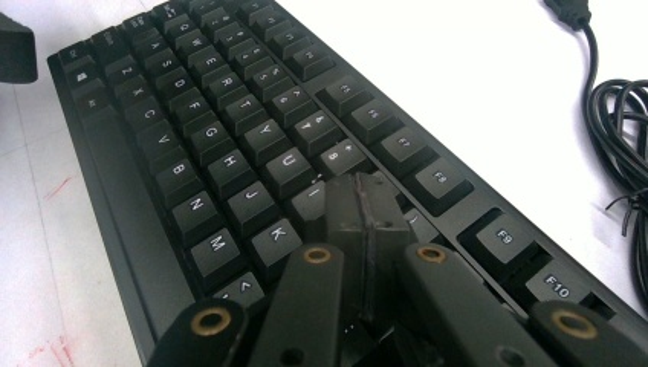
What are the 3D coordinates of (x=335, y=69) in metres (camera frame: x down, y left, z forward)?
(-0.053, -0.006, 0.156)

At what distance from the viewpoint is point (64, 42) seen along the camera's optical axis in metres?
0.217

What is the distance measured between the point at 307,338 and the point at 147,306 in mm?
84

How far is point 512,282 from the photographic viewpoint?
0.328ft

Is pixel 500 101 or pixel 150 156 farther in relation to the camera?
pixel 500 101

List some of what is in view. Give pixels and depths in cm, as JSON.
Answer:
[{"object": "table", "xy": [55, 187], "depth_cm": 15.7}]

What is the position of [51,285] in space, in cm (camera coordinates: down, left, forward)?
(4.1, 10.9, 13.2)

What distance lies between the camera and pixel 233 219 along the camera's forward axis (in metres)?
0.120

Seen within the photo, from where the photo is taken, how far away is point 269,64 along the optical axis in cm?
16.0

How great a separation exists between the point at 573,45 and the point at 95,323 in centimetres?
26.6

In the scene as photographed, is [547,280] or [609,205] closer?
[547,280]

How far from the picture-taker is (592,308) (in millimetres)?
96

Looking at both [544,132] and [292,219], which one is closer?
[292,219]

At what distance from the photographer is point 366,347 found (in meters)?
0.083

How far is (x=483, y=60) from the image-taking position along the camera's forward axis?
0.181 m

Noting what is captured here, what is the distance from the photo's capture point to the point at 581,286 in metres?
0.096

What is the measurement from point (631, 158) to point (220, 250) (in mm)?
164

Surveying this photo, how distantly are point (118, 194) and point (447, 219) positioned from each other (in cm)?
12.5
